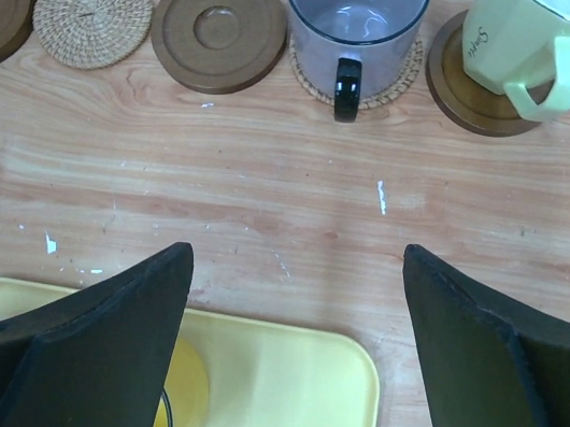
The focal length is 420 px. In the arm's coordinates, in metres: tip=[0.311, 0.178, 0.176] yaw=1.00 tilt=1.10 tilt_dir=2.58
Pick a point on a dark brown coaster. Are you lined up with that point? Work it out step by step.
Dark brown coaster: at (221, 19)
Going straight down, the gripper lands at: (309, 278)
Gap right in the image ≈ -0.073 m
Gap up in the image ≈ 0.208 m
Image right, in the arm's axes = (cos(yaw), sin(yaw)) = (cos(1.00), sin(1.00)) = (0.540, 0.841)
Image up, in the arm's axes = (-sin(yaw), cos(yaw)) = (-0.841, 0.540)
Move = gap right · image right + gap up · image up = -0.073 · (0.540, 0.841) + 0.208 · (-0.841, 0.540) = (-0.214, 0.051) m
Goal = tip + move = (0.311, 0.178) + (-0.214, 0.051) = (0.097, 0.229) m
Length of the move = √((-0.214)² + 0.051²) = 0.220 m
Lined up (within 0.02 m)? 0.220 ≥ 0.02, so no
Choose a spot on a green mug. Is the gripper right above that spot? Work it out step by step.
Green mug: at (550, 3)
Going straight down, the gripper lands at: (309, 278)
Gap right in the image ≈ 0.128 m
Gap up in the image ≈ 0.133 m
Image right, in the arm's axes = (cos(yaw), sin(yaw)) = (cos(1.00), sin(1.00)) = (0.540, 0.841)
Image up, in the arm's axes = (-sin(yaw), cos(yaw)) = (-0.841, 0.540)
Move = gap right · image right + gap up · image up = 0.128 · (0.540, 0.841) + 0.133 · (-0.841, 0.540) = (-0.043, 0.179) m
Goal = tip + move = (0.311, 0.178) + (-0.043, 0.179) = (0.268, 0.357) m
Length of the move = √((-0.043)² + 0.179²) = 0.184 m
Lined up (within 0.02 m)? 0.184 ≥ 0.02, so no
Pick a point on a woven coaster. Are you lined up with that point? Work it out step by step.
Woven coaster: at (94, 10)
Going straight down, the gripper lands at: (309, 278)
Gap right in the image ≈ -0.182 m
Gap up in the image ≈ 0.220 m
Image right, in the arm's axes = (cos(yaw), sin(yaw)) = (cos(1.00), sin(1.00)) = (0.540, 0.841)
Image up, in the arm's axes = (-sin(yaw), cos(yaw)) = (-0.841, 0.540)
Move = gap right · image right + gap up · image up = -0.182 · (0.540, 0.841) + 0.220 · (-0.841, 0.540) = (-0.283, -0.034) m
Goal = tip + move = (0.311, 0.178) + (-0.283, -0.034) = (0.028, 0.144) m
Length of the move = √((-0.283)² + (-0.034)²) = 0.285 m
Lined up (within 0.02 m)? 0.285 ≥ 0.02, so no
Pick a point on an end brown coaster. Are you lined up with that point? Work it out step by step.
End brown coaster: at (473, 107)
Going straight down, the gripper lands at: (309, 278)
Gap right in the image ≈ 0.126 m
Gap up in the image ≈ 0.129 m
Image right, in the arm's axes = (cos(yaw), sin(yaw)) = (cos(1.00), sin(1.00)) = (0.540, 0.841)
Image up, in the arm's axes = (-sin(yaw), cos(yaw)) = (-0.841, 0.540)
Move = gap right · image right + gap up · image up = 0.126 · (0.540, 0.841) + 0.129 · (-0.841, 0.540) = (-0.040, 0.176) m
Goal = tip + move = (0.311, 0.178) + (-0.040, 0.176) = (0.271, 0.354) m
Length of the move = √((-0.040)² + 0.176²) = 0.180 m
Lined up (within 0.02 m)? 0.180 ≥ 0.02, so no
